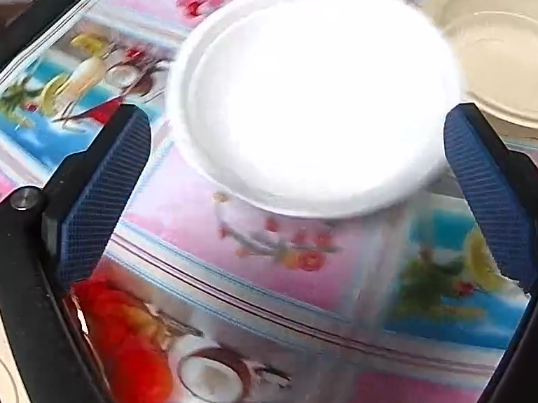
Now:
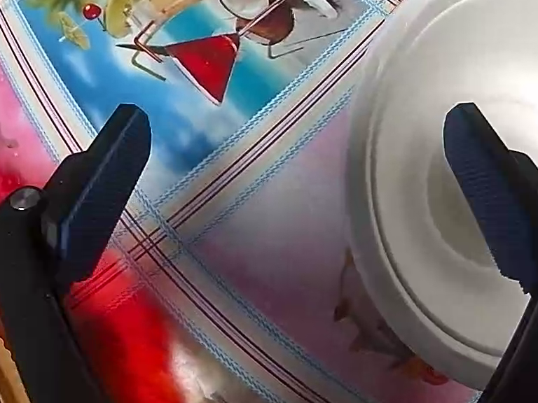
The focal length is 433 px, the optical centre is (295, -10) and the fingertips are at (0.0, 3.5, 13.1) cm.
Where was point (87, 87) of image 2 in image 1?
[40, 148]
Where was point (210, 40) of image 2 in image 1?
[107, 103]
